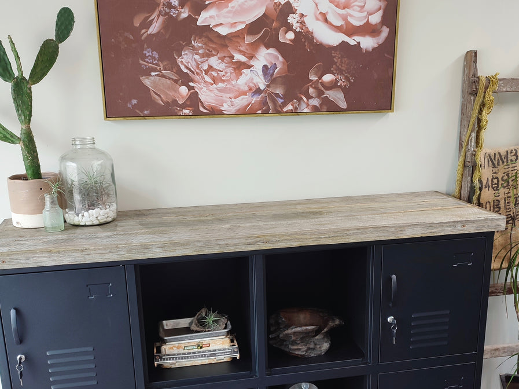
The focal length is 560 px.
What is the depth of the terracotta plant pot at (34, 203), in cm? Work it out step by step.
Opposite edges: (24, 173), (24, 228)
Actual span ≈ 17.1 cm
Span in the image = 228 - 173 = 55 px
Distance = focal length * actual span / span in the image = 560 * 17.1 / 55 = 174.1 cm
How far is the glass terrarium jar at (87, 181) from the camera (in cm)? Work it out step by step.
Opposite edges: (81, 137), (92, 225)
Actual span ≈ 28.8 cm
Span in the image = sqrt((92 - 81)^2 + (225 - 137)^2) = 89 px
Distance = focal length * actual span / span in the image = 560 * 28.8 / 89 = 181.2 cm
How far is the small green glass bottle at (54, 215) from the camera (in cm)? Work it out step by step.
Opposite edges: (50, 194), (55, 231)
Actual span ≈ 11.7 cm
Span in the image = sqrt((55 - 50)^2 + (231 - 194)^2) = 37 px
Distance = focal length * actual span / span in the image = 560 * 11.7 / 37 = 177.1 cm
